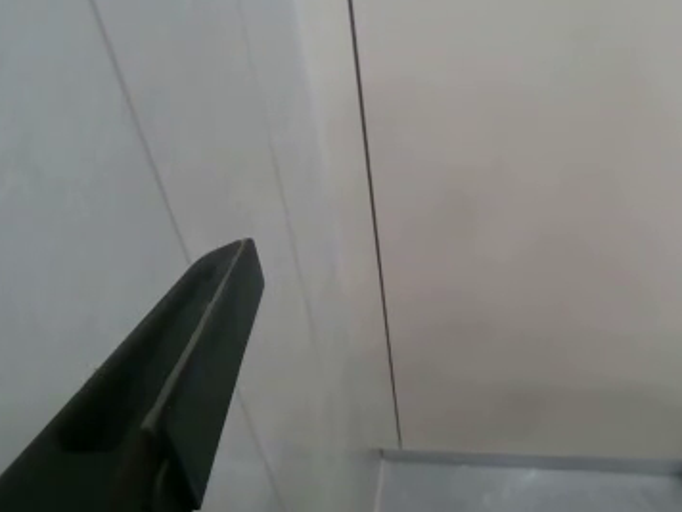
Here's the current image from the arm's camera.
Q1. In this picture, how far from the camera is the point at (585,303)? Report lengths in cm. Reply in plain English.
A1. The camera is 53.3 cm from the point at (585,303).

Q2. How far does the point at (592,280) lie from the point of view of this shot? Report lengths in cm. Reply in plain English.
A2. Roughly 51.4 cm.

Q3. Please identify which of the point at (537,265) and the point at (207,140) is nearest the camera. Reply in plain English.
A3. It looks like the point at (207,140) is nearer.

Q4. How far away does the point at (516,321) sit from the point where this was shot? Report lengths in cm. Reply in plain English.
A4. About 55.9 cm from the camera.

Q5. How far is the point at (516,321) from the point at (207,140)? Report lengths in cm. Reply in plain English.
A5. ~35.0 cm

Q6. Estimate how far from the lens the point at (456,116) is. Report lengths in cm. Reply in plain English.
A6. About 44.1 cm.

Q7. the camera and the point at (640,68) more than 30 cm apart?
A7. yes

